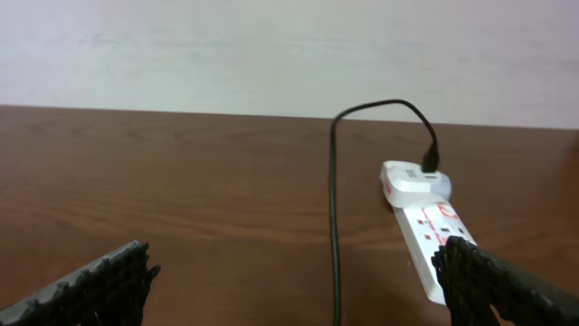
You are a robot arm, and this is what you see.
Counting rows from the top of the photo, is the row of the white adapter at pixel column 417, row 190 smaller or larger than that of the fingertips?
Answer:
The row number is smaller for the white adapter at pixel column 417, row 190.
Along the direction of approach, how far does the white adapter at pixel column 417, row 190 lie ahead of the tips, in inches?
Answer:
Around 8.3 in forward.
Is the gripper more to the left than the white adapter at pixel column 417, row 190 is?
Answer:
Yes.
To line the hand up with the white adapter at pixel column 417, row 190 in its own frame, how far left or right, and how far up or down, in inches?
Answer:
It's 5.6 in right and 3.6 in down.
